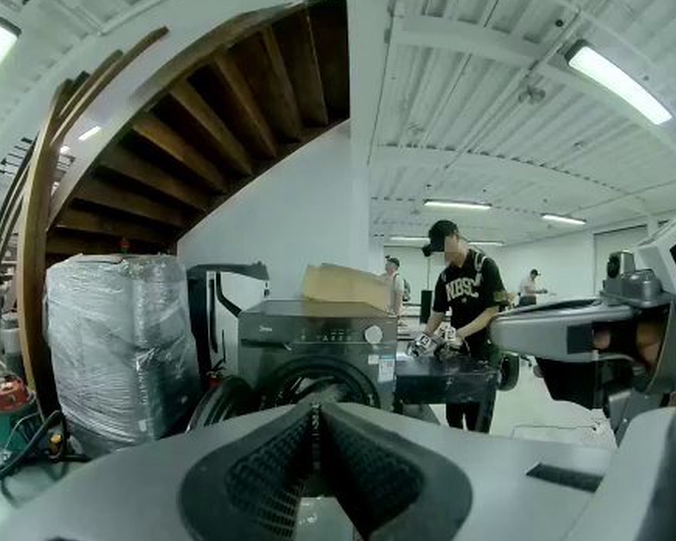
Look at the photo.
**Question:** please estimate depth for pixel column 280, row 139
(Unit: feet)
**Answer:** 6.4ft

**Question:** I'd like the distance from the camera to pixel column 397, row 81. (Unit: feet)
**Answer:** 5.5ft

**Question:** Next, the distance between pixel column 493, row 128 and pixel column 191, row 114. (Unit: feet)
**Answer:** 8.9ft

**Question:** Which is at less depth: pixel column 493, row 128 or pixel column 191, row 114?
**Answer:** Pixel column 191, row 114

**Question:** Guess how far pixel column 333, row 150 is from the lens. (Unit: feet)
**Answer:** 6.8ft

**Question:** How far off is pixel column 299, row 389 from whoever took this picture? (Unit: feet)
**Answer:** 3.9ft

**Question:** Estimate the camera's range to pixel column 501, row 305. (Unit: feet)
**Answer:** 4.0ft

